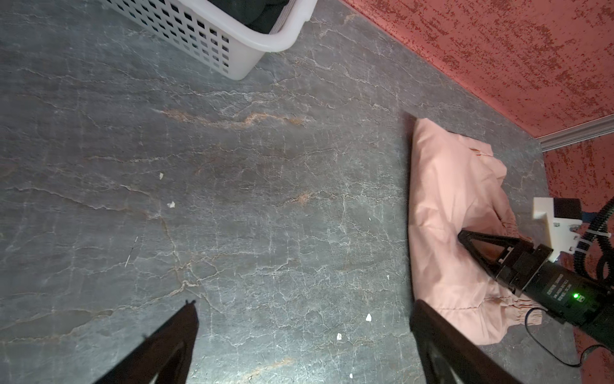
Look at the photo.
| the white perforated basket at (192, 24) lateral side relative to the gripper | left |
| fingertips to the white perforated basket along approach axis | 169 millimetres |
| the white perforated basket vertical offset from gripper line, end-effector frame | up by 124 millimetres |
